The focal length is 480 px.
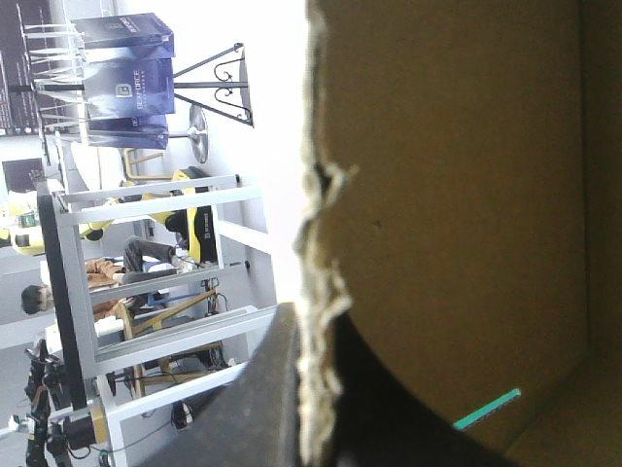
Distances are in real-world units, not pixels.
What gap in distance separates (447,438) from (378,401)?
13 millimetres

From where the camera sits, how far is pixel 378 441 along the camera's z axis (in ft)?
0.205

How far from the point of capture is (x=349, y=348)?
0.298ft

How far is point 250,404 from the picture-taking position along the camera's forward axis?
74mm

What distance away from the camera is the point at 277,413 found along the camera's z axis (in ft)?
0.233

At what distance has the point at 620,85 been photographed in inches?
7.80

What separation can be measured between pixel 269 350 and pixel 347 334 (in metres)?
0.016

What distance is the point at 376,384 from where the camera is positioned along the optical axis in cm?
7.9

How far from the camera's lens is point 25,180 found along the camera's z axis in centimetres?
381.3

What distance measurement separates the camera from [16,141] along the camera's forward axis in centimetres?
384.4

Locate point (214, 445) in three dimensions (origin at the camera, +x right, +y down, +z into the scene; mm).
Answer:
(-12, 31, 63)

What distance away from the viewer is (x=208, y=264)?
3536 millimetres

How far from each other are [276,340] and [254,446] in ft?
0.110

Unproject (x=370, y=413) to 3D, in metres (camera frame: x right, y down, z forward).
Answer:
(0.009, 0.030, 0.070)

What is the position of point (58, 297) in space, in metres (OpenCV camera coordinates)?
(-0.918, 0.324, 1.794)
